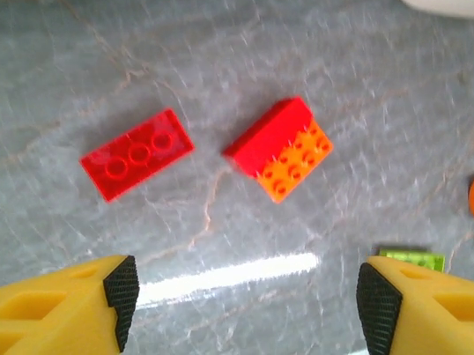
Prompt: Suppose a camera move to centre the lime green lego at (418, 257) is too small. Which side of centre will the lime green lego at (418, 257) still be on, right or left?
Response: right

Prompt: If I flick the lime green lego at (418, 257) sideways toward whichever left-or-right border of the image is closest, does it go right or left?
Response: right

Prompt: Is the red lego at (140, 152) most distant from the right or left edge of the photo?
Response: right

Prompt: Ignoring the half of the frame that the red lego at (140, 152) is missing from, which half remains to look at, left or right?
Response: left

